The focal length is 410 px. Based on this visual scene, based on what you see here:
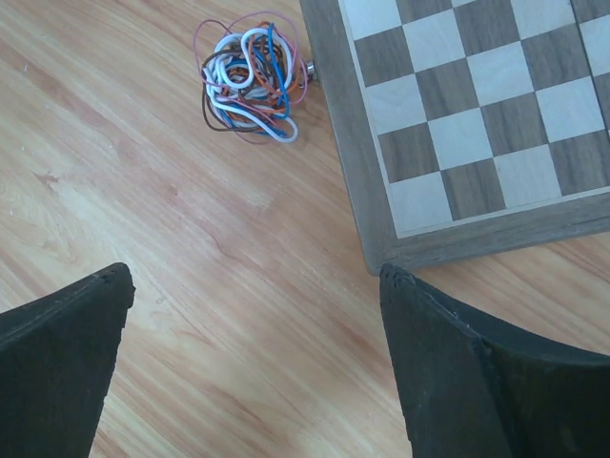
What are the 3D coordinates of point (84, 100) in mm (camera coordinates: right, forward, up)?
(-176, 309, 102)

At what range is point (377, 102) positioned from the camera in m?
0.256

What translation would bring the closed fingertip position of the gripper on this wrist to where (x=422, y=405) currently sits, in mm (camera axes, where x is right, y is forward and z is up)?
(50, -39, -28)

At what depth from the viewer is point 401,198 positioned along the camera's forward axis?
10.01 inches

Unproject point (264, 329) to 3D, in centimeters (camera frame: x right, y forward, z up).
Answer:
(-2.9, 29.1, -7.2)

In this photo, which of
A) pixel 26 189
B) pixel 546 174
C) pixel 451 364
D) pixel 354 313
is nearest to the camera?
pixel 451 364

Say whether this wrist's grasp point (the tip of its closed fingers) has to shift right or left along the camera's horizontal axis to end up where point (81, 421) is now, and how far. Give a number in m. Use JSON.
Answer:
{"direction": "left", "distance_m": 0.040}

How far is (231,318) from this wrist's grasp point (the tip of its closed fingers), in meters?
0.158

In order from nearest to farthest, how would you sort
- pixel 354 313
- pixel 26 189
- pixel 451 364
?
pixel 451 364 < pixel 354 313 < pixel 26 189

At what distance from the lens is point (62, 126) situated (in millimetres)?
311

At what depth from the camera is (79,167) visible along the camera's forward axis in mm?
310

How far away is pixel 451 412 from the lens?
9.2 centimetres

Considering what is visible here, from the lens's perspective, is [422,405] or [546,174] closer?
[422,405]

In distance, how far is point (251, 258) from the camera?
0.959 feet

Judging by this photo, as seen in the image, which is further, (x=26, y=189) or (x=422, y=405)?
(x=26, y=189)

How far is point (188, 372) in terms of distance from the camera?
0.299 metres

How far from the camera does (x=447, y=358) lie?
3.69 inches

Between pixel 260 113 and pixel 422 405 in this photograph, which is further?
pixel 260 113

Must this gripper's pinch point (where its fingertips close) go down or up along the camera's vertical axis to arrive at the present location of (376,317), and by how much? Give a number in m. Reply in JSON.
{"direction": "down", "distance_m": 0.042}

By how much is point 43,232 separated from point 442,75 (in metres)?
0.316

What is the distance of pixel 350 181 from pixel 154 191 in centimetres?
14.8

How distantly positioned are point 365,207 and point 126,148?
0.616 ft

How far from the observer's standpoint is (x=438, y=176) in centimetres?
25.2

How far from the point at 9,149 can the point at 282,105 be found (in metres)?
0.239

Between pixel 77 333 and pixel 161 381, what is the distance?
223mm

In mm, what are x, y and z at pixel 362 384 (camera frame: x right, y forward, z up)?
(39, 283, -105)

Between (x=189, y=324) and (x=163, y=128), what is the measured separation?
14.9cm
